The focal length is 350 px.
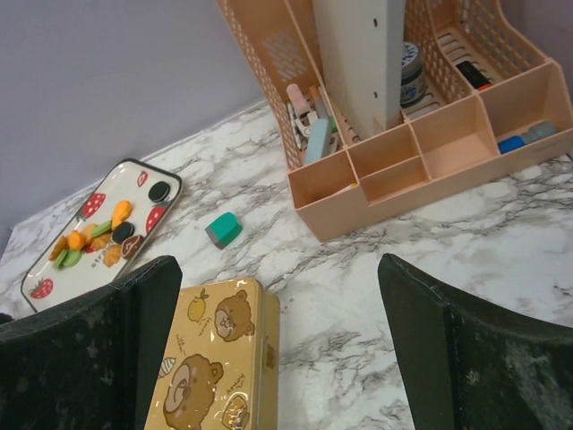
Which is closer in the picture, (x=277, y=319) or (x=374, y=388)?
(x=374, y=388)

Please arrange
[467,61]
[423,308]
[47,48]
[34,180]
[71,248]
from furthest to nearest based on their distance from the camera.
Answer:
1. [34,180]
2. [71,248]
3. [47,48]
4. [467,61]
5. [423,308]

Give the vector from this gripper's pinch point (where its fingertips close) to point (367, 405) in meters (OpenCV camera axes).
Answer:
(0.088, 0.177, 0.216)

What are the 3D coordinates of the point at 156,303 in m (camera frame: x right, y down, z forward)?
(-0.047, 0.030, 0.124)

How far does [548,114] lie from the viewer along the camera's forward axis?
0.420m

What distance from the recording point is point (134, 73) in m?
0.652

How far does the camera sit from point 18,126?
27.76 inches

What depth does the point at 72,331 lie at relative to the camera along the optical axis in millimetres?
77

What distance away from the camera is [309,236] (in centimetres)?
50.5

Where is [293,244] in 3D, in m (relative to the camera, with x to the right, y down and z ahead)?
(0.006, 0.038, 0.509)

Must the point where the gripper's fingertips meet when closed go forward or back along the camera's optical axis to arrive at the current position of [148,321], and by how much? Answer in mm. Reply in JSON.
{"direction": "back", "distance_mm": 32}

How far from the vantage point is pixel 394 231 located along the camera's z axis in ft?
1.488

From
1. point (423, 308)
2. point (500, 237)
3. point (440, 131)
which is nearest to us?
point (423, 308)

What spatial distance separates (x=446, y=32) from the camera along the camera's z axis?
1.962ft

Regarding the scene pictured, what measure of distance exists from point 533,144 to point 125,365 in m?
0.455

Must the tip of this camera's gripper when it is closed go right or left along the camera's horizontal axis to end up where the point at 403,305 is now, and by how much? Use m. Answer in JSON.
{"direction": "right", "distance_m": 0.043}

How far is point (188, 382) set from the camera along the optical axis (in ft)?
1.303

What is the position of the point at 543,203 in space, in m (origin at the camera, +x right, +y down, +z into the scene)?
(0.290, -0.016, 0.395)

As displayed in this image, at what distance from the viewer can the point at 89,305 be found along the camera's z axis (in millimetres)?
90

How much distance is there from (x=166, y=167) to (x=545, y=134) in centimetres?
66.0

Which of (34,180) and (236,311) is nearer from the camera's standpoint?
(236,311)

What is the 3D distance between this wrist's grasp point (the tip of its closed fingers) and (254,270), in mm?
373

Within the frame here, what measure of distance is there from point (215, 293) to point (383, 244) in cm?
22.3

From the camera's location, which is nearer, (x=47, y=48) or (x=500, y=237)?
(x=500, y=237)

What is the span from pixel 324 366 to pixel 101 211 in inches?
23.63

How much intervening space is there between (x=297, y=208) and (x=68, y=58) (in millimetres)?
514

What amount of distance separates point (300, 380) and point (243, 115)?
0.530 m
